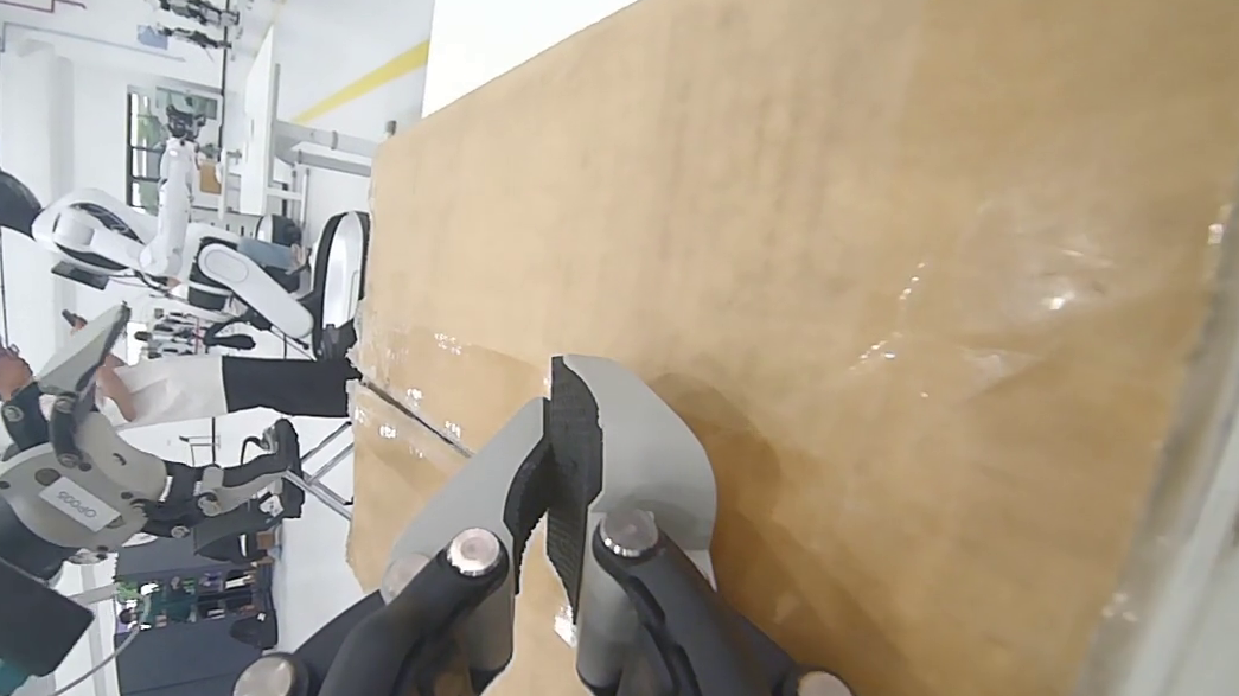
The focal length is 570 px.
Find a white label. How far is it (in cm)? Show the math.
Position in the image: (65, 495)
Endpoints: (51, 486), (110, 525)
Size in pixels = √((110 - 51)² + (525 - 486)²) = 71 px
Actual size ≈ 3.5 cm
Depth = focal length × actual size / size in pixels = 570 × 3.5 / 71 = 28.1 cm
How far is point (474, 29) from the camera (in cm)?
56.7
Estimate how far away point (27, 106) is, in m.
5.900
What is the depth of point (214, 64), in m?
6.746
